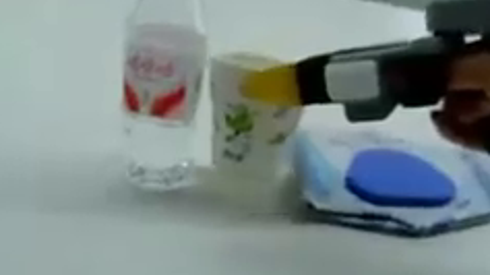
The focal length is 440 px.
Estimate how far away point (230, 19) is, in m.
0.745
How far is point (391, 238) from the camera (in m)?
0.319
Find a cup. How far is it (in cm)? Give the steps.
Location: (251, 131)
Edge pixels: (213, 122), (298, 118)
Span in the image = √((298 - 213)² + (122 - 118)²) = 85 px
Physical span ≈ 6.0 cm
Distance from the camera = focal length · physical span / span in the image = 440 · 6.0 / 85 = 31.1 cm
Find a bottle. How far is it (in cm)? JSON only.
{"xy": [164, 34], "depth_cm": 26.2}
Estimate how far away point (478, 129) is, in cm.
24.1
